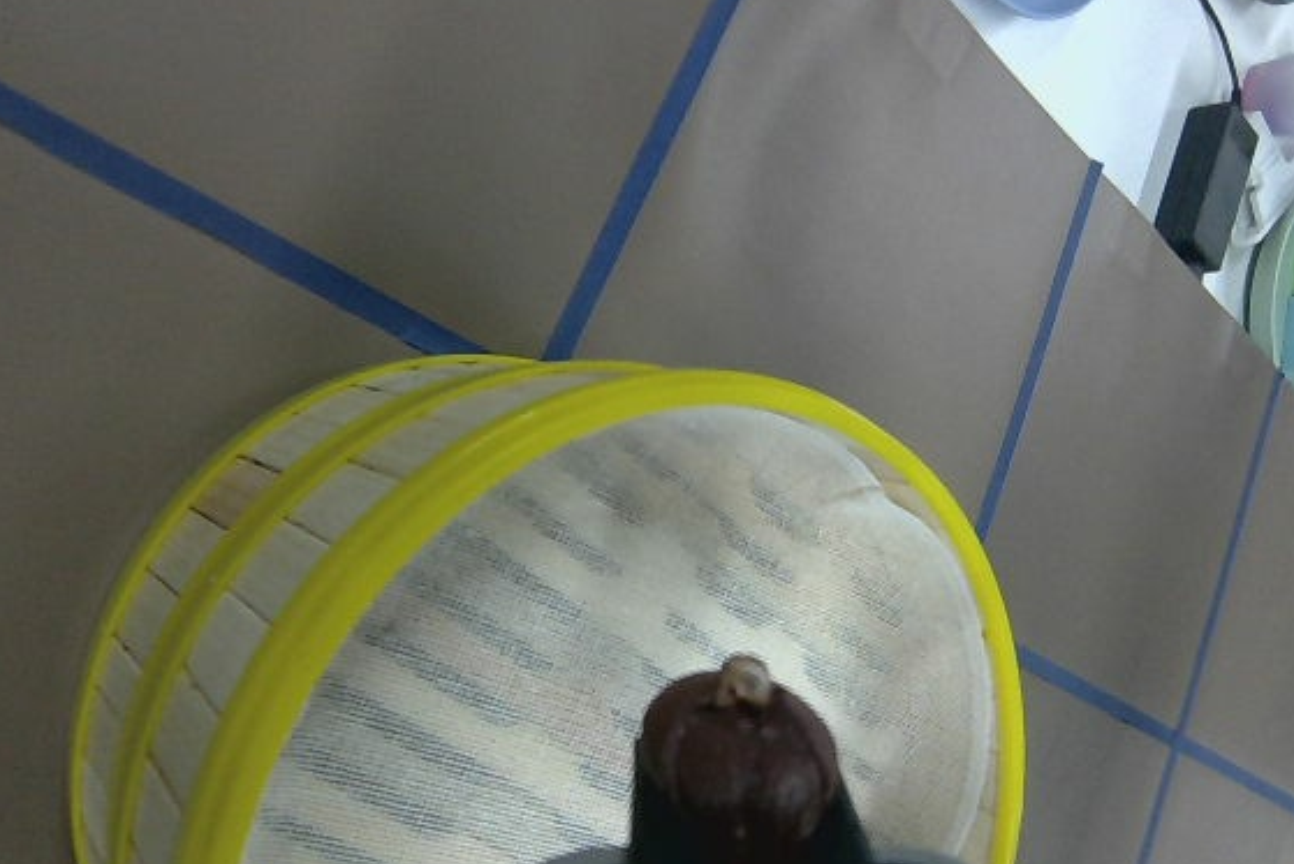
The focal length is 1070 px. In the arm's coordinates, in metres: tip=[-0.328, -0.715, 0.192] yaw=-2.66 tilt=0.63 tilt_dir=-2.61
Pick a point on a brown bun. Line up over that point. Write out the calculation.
Brown bun: pixel (737, 760)
Spot straight below the gripper: (432, 644)
Error right in the image ≈ -0.015 m (measured in the arm's xy plane; from this camera angle, the point appears right of the landing spot)
Error up in the image ≈ 0.017 m (measured in the arm's xy plane; from this camera angle, the point appears below the landing spot)
Image right, in the arm's axes = (cos(yaw), sin(yaw)) = (cos(-2.66), sin(-2.66)) = (-0.886, -0.463)
Image up, in the arm's axes = (-sin(yaw), cos(yaw)) = (0.463, -0.886)
Move = error right × image right + error up × image up = -0.015 × (-0.886, -0.463) + 0.017 × (0.463, -0.886) = (0.021, -0.008) m
Target = tip + move = (-0.328, -0.715) + (0.021, -0.008) = (-0.307, -0.723) m
Length of the move = √(0.021² + (-0.008)²) = 0.022 m
Lined up already (within 0.02 m)? 0.022 ≥ 0.02, so no
